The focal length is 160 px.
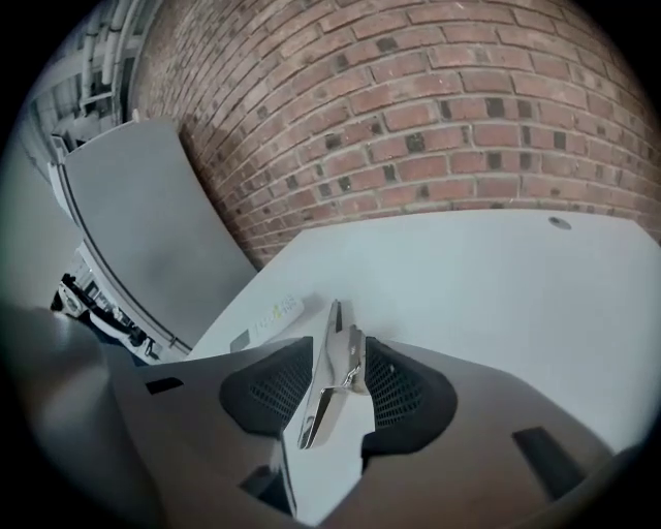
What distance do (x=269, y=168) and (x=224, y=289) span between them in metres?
0.54

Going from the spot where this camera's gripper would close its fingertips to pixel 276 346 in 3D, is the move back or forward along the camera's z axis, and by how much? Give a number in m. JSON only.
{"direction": "back", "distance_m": 0.019}

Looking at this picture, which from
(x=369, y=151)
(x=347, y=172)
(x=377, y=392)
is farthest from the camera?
(x=347, y=172)

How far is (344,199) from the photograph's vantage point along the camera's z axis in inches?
16.37

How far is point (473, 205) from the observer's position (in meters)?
0.29

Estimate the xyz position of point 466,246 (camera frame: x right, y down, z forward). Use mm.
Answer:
(214, -28, 217)

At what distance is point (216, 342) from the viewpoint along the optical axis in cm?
23.5

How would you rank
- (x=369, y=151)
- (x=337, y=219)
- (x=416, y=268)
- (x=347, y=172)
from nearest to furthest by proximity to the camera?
(x=416, y=268), (x=369, y=151), (x=347, y=172), (x=337, y=219)

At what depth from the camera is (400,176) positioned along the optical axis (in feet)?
1.06

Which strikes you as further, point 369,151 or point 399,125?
point 369,151

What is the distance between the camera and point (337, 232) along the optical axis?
1.395 feet

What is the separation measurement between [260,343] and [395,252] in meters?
0.26

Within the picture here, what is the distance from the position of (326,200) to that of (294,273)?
0.783ft

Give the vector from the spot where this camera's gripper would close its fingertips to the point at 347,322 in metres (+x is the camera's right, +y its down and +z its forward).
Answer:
(0.019, 0.023, 0.085)

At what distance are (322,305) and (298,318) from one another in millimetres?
42

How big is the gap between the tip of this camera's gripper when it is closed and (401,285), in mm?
142

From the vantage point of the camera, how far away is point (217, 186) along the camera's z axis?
56.0cm

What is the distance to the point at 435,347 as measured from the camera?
13.0cm

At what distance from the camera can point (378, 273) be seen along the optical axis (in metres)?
0.24

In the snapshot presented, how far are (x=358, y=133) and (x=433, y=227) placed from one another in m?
0.27

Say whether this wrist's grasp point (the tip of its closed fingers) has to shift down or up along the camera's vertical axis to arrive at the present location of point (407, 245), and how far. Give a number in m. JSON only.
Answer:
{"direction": "up", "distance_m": 0.087}

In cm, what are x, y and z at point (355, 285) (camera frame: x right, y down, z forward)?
(2.8, 3.5, 24.1)

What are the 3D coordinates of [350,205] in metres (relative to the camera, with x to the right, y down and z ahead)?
(0.035, -0.164, 0.420)

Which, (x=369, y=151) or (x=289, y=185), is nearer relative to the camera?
(x=369, y=151)

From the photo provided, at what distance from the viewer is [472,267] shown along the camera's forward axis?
0.601ft

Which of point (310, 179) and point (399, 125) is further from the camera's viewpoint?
point (310, 179)

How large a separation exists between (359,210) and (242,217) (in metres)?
0.55
